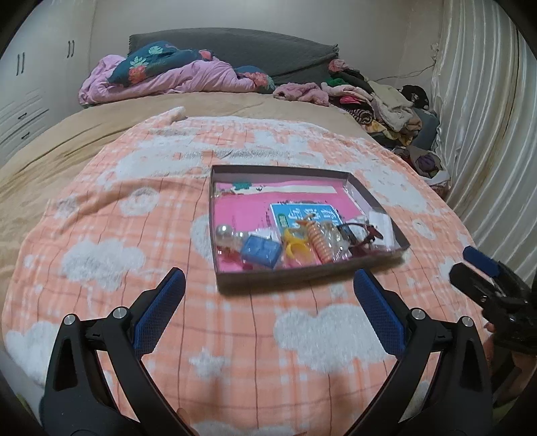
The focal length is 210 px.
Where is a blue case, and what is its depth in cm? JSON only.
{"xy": [261, 250], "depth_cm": 22.9}
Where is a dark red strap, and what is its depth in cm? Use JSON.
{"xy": [371, 230], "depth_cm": 24.5}
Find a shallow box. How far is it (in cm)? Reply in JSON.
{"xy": [302, 278], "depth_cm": 24.0}
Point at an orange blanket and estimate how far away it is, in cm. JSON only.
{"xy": [134, 235], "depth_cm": 25.5}
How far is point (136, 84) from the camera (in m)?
0.98
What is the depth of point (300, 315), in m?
0.22
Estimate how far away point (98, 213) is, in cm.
26.8
